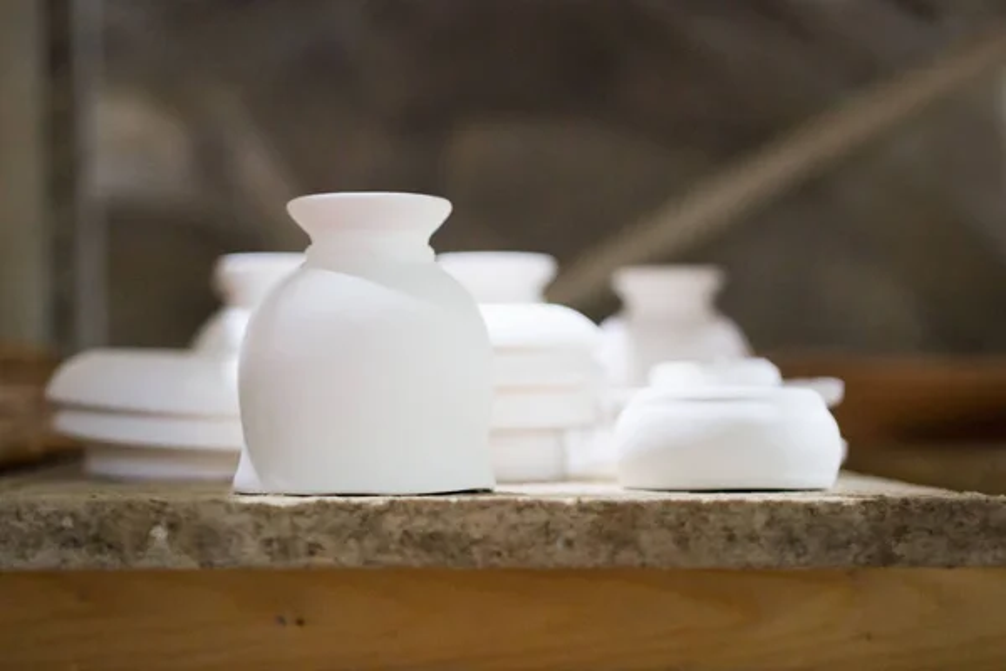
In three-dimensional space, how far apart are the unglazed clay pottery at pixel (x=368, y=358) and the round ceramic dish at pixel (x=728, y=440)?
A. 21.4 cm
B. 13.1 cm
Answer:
A
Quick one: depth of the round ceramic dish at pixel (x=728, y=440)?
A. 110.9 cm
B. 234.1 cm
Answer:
A
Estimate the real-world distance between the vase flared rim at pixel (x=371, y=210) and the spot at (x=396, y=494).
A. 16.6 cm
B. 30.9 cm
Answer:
A
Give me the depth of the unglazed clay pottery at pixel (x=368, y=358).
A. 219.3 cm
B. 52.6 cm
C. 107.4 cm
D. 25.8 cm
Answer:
C
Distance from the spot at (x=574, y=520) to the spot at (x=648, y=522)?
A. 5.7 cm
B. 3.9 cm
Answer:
B
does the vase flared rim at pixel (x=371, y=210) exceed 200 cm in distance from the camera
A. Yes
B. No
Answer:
B
